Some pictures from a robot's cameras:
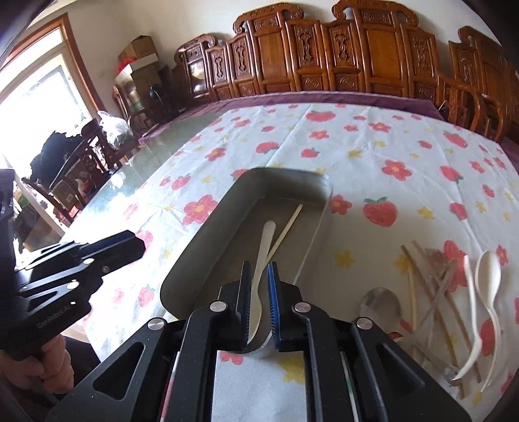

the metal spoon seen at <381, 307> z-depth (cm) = 15
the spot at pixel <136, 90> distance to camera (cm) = 128
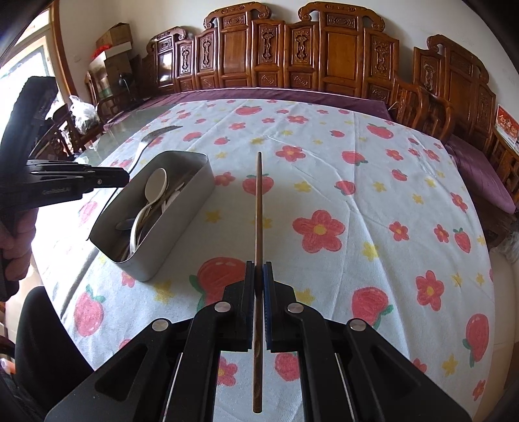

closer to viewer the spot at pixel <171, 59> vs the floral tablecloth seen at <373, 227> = floral tablecloth seen at <373, 227>
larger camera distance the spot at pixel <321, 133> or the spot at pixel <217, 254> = spot at pixel <321, 133>
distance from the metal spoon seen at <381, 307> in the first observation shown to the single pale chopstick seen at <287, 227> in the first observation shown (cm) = 15
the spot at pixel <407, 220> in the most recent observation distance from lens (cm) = 25
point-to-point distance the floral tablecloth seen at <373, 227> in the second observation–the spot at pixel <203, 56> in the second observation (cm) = 160
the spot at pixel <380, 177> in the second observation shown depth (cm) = 31
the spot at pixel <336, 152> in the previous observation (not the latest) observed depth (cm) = 34
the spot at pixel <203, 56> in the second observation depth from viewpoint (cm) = 109
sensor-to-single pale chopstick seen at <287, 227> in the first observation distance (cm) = 25
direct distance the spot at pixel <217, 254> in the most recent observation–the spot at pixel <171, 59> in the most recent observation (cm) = 182
